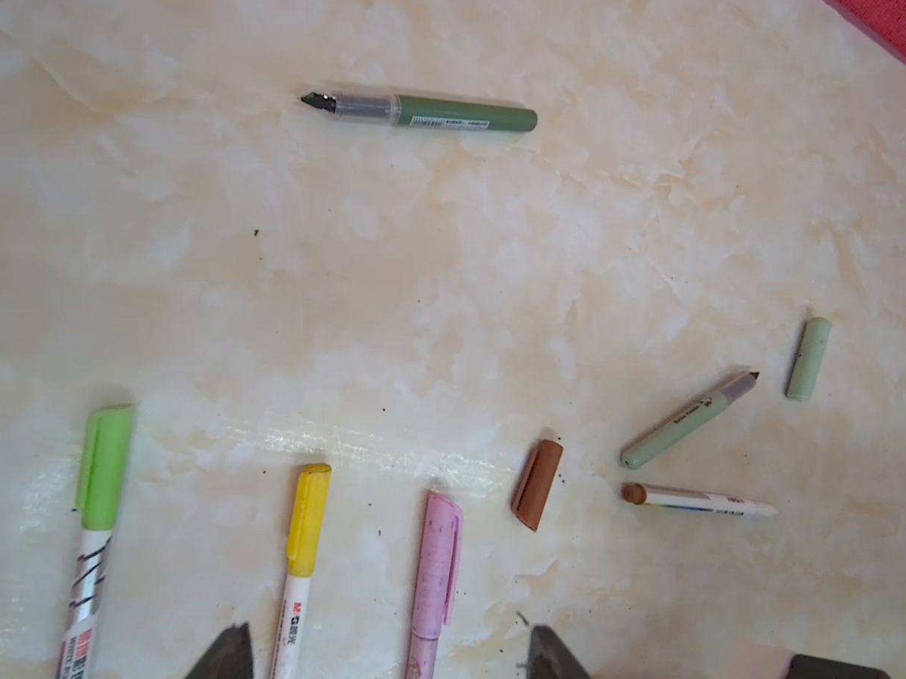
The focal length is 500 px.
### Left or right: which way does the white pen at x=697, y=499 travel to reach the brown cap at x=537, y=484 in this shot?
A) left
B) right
A

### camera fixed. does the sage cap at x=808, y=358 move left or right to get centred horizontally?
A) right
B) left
B

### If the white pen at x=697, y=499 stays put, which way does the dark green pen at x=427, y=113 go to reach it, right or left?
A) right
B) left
A

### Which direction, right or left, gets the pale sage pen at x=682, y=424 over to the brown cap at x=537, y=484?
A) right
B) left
B

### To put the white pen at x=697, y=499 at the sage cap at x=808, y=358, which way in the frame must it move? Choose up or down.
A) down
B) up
B

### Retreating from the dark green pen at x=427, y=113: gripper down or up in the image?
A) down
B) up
A

